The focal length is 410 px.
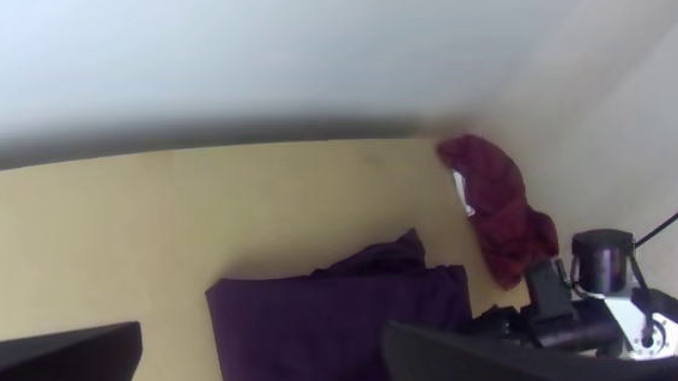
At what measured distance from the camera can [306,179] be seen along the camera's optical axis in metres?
0.514

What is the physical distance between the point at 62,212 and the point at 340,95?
49.1 cm

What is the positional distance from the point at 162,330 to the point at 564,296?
0.385 meters

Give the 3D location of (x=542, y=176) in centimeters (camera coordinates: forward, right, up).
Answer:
(177.7, 95.9, 8.2)

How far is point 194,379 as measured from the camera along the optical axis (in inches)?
11.94

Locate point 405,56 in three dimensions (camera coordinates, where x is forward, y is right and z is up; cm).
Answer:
(69.3, 12.2, 23.2)

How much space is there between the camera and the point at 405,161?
0.654 m

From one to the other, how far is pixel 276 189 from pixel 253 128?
21.6 cm

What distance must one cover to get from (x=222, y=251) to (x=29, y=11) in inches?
12.63

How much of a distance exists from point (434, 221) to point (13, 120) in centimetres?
58.6

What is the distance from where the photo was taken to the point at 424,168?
2.206ft

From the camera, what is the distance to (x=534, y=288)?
0.379 meters

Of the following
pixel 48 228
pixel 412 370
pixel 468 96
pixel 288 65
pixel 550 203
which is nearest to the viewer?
pixel 412 370

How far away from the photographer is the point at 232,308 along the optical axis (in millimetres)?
346

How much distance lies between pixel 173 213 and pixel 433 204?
1.280ft

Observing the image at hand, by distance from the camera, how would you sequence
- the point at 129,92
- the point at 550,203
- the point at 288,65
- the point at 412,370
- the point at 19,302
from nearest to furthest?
1. the point at 412,370
2. the point at 19,302
3. the point at 129,92
4. the point at 288,65
5. the point at 550,203

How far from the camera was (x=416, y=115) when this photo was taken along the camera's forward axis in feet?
2.935

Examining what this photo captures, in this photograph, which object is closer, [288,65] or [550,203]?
[288,65]

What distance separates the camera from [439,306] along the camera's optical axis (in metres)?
0.427

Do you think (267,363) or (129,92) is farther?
(129,92)

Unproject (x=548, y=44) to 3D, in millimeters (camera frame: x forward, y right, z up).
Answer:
(902, 537, 368)

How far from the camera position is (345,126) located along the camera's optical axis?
79.6cm

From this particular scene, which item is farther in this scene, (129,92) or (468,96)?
(468,96)
